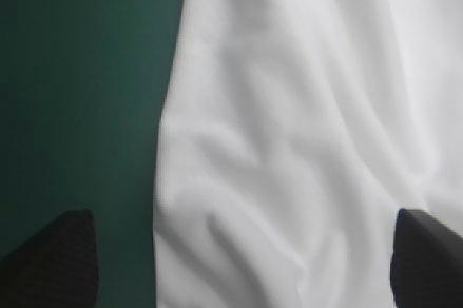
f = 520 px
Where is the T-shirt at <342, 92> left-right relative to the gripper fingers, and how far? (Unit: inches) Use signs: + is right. 1.8
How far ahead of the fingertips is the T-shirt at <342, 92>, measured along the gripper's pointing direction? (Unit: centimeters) 12.1
